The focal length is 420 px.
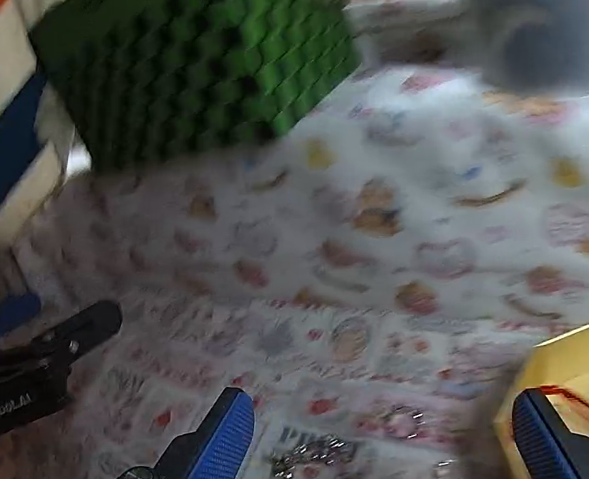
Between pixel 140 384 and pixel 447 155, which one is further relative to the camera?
pixel 140 384

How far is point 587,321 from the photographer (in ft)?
0.69

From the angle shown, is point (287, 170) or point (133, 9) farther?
point (287, 170)

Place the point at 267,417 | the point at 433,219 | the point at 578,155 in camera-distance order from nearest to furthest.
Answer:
the point at 578,155, the point at 433,219, the point at 267,417

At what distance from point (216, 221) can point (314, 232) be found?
0.08 meters

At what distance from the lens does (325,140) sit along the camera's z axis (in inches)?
8.76

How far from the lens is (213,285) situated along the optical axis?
35.9 centimetres

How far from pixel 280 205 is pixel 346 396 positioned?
4.96 inches

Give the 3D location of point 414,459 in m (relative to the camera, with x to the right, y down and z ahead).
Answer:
(0.058, 0.113, 0.186)

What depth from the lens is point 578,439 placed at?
70mm

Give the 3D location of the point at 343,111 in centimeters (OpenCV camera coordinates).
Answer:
(2.4, -6.9, 21.6)

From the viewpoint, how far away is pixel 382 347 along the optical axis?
25.6 centimetres

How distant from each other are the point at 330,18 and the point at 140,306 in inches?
12.11

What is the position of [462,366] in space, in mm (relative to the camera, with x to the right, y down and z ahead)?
(98, 75, 224)

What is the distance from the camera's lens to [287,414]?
23.9cm

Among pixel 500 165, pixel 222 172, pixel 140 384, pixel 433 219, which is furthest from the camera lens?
pixel 140 384

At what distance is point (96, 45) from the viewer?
21.7 cm

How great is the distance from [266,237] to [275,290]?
0.174 ft

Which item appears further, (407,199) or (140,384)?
(140,384)

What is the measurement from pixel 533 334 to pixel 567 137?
128mm

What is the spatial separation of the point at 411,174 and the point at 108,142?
0.20 m

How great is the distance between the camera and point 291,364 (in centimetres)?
27.1

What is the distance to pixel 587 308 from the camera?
0.672 ft
